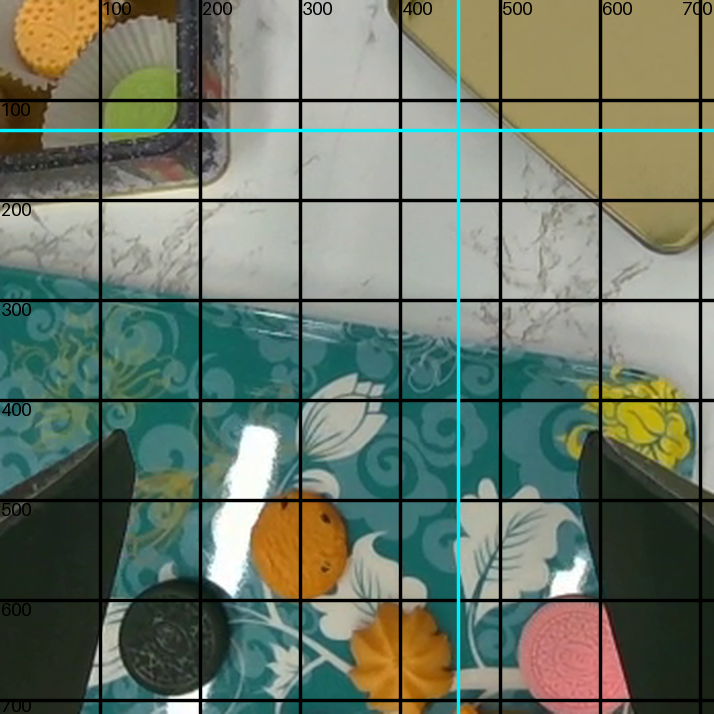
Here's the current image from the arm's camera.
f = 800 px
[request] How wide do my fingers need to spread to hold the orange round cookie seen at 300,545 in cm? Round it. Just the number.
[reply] 4
